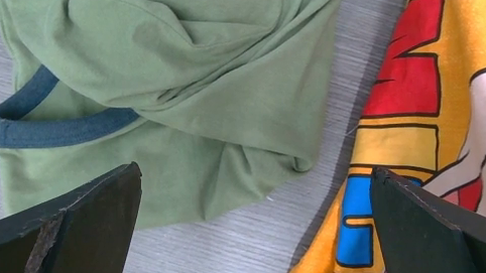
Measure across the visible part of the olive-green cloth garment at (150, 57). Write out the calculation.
Real size ~ 20.8 cm
Endpoints: (12, 57), (331, 57)
Size in pixels = 331 - 12 = 319 px
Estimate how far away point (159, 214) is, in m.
0.26
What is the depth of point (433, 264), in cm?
9.5
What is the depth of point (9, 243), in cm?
7.4
